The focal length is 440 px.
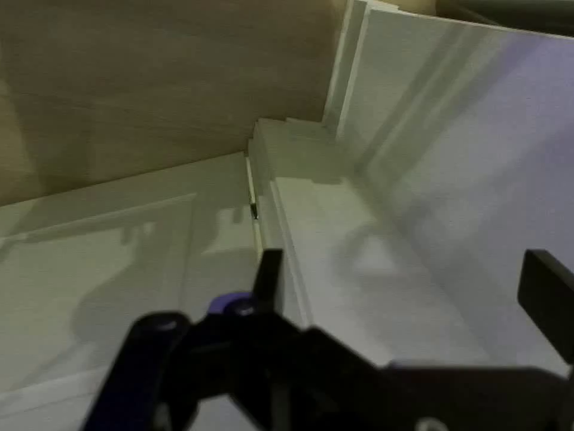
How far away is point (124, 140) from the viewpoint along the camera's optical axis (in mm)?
1361

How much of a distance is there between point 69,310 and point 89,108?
70.7 cm

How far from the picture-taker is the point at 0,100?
4.196 ft

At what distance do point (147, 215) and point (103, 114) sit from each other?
15.81 inches

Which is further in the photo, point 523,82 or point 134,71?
point 134,71

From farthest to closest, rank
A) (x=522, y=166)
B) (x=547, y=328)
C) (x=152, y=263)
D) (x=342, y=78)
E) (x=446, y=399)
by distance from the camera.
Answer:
(x=342, y=78) > (x=152, y=263) > (x=522, y=166) > (x=547, y=328) > (x=446, y=399)

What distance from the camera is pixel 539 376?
90 millimetres

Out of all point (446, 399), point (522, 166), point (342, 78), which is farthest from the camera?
point (342, 78)

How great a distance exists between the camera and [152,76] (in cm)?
127.8

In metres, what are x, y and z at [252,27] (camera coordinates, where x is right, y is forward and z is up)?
(-0.094, 1.230, 0.520)

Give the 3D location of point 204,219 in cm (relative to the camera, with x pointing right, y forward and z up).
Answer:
(-18.8, 103.1, -1.0)

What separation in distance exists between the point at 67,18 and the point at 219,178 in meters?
0.564

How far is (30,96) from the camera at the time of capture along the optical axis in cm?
128.1

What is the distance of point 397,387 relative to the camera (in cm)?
7.7

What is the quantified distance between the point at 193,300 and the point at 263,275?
2.151 feet

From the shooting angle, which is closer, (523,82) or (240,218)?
(523,82)

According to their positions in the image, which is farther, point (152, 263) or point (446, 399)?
point (152, 263)

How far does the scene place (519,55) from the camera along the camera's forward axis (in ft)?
1.639

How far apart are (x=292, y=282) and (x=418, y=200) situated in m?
0.286

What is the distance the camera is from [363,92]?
110.9cm

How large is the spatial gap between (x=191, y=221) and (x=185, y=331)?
95.0cm

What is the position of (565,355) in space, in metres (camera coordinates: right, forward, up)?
(0.085, 0.128, -0.043)

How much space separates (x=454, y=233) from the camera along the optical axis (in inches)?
24.05
